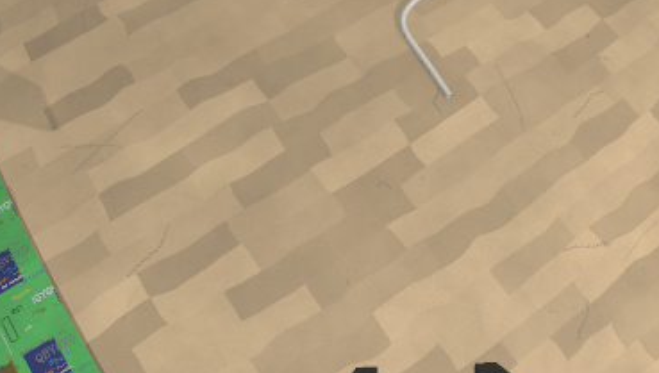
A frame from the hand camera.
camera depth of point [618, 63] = 33.3 centimeters
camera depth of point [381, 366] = 27.4 centimeters
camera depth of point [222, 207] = 29.3 centimeters
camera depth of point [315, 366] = 27.2 centimeters
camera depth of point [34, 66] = 31.1 centimeters
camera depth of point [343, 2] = 33.4 centimeters
